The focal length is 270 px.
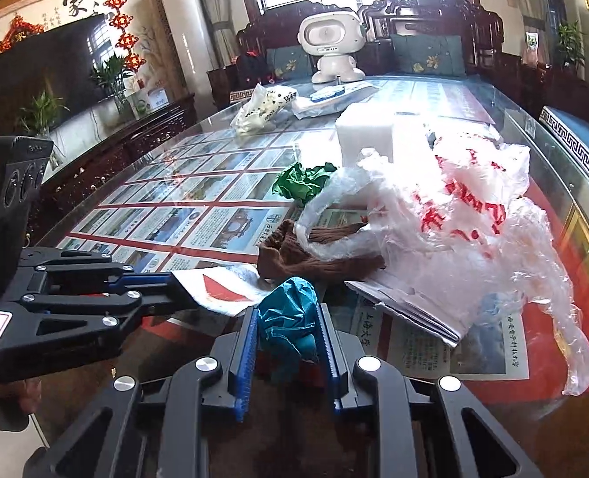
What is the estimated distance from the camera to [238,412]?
0.061m

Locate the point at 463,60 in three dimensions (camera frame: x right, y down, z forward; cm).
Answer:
(119.0, -124.7, 130.6)

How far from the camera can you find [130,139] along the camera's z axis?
1.301m

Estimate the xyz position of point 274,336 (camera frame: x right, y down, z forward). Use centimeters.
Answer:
(-0.9, 4.4, 11.5)

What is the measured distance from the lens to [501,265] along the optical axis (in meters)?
0.109

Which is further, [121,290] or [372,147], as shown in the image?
[372,147]

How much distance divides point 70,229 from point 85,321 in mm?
439

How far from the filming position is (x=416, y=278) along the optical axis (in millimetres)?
133

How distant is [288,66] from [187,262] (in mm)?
2128

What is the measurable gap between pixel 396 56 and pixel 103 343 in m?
2.110

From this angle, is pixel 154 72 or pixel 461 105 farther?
pixel 154 72

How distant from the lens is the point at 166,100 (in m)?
1.851

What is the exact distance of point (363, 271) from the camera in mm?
166

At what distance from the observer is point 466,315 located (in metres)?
0.122

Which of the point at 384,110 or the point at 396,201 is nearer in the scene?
the point at 396,201

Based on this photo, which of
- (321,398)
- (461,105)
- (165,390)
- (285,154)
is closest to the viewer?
(165,390)

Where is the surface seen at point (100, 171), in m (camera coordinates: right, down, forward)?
(-1.047, -0.379, 1.167)

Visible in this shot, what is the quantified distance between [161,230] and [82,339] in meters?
0.232

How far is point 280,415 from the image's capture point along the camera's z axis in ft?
0.410

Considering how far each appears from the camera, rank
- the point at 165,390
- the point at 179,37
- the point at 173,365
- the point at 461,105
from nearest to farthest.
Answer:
the point at 165,390, the point at 173,365, the point at 461,105, the point at 179,37

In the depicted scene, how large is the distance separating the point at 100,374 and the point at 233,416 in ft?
0.578

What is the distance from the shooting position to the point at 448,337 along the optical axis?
0.121 meters

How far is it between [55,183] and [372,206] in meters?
1.579
